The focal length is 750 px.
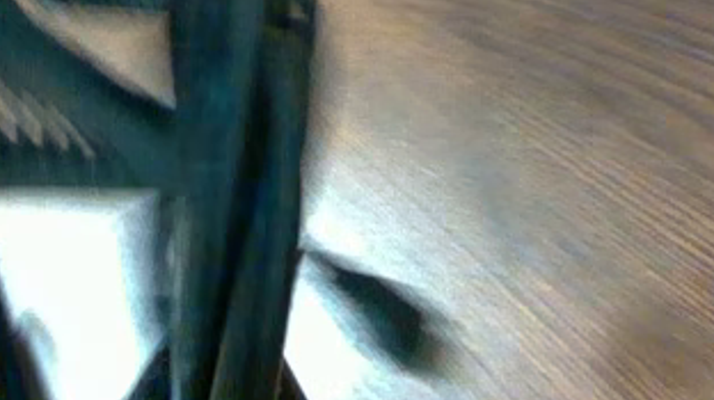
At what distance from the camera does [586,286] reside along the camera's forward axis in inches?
9.68

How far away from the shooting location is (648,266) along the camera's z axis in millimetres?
236

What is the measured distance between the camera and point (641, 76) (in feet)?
0.815

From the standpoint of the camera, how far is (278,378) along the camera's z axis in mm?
80

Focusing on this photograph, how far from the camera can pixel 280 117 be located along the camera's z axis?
92mm

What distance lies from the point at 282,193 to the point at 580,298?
0.177 m

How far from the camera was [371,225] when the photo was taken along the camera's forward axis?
0.305 m

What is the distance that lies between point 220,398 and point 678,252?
0.612 feet

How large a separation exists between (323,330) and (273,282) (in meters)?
0.228

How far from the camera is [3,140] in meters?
0.111

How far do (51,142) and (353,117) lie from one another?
21.9cm

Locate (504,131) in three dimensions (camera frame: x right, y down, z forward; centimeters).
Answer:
(5.1, -2.5, 27.5)

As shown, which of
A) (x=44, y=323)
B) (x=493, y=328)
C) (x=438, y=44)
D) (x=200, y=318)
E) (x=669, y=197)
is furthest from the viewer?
(x=44, y=323)

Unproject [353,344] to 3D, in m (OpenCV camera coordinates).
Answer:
(-0.003, 0.055, 0.298)

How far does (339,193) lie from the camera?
0.320 metres

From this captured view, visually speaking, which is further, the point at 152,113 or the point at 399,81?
the point at 399,81

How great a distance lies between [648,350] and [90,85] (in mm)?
182

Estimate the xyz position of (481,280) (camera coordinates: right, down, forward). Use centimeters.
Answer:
(4.1, 2.7, 26.9)

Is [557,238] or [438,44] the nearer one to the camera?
[557,238]

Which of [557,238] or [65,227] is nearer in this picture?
[557,238]

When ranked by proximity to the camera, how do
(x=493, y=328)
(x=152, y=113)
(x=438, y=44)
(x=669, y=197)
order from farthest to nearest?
(x=438, y=44) > (x=493, y=328) > (x=669, y=197) > (x=152, y=113)

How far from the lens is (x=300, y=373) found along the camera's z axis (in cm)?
31.1
